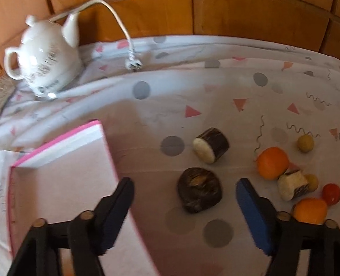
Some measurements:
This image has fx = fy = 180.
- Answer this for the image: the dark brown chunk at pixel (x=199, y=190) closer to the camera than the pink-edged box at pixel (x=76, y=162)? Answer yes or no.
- Yes.
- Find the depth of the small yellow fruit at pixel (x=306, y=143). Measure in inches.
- Approximately 7.5 in.
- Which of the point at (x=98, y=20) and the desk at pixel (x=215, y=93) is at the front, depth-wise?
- Going with the desk at pixel (x=215, y=93).
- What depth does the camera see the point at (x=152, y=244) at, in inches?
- Maybe 6.1 in.
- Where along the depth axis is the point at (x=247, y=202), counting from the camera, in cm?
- 8.6 cm from the camera.
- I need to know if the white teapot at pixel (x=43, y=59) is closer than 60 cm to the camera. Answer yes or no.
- Yes.
